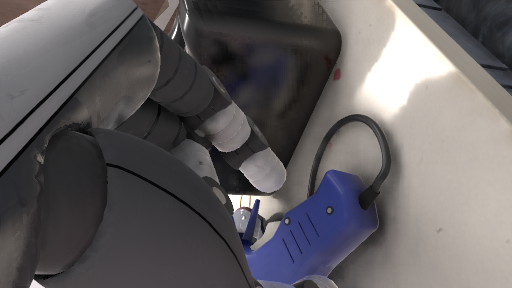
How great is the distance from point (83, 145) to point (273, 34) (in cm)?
18.0

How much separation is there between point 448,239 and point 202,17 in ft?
0.521

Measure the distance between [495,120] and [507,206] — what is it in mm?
31

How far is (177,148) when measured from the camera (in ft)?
0.718

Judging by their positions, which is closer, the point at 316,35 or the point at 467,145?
the point at 467,145

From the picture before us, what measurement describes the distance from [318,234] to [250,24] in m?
0.116

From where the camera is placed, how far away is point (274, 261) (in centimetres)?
25.8

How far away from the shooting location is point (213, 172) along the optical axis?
8.58 inches

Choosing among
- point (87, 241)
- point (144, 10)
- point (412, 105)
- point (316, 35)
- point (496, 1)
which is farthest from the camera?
point (144, 10)

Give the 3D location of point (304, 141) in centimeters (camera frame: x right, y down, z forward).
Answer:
(3.2, -0.2, 32.1)

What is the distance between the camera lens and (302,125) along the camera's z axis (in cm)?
31.8

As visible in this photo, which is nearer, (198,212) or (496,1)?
(198,212)

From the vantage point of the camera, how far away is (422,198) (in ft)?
0.696

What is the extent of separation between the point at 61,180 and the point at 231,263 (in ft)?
0.156

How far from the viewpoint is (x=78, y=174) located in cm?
9.8

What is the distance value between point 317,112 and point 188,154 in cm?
11.6

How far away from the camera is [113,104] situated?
0.422ft

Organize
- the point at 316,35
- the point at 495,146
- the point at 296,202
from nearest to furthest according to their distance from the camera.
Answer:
the point at 495,146, the point at 316,35, the point at 296,202

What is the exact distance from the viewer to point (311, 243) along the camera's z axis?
0.788 feet

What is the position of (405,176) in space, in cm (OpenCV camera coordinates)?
(6.9, 1.5, 22.4)

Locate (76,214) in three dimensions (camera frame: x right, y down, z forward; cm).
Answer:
(-3.6, 1.4, 9.7)

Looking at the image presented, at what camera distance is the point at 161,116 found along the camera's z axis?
21.0cm

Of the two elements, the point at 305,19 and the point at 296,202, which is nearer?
the point at 305,19
